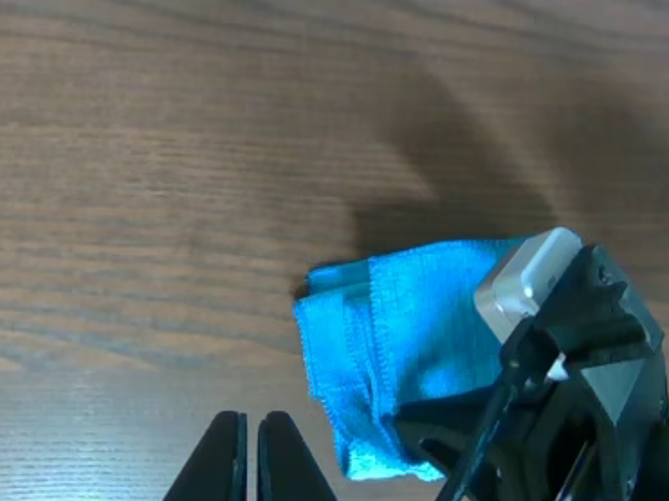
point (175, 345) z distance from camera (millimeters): 326
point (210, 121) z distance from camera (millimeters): 347
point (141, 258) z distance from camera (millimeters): 327
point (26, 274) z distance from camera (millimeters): 310
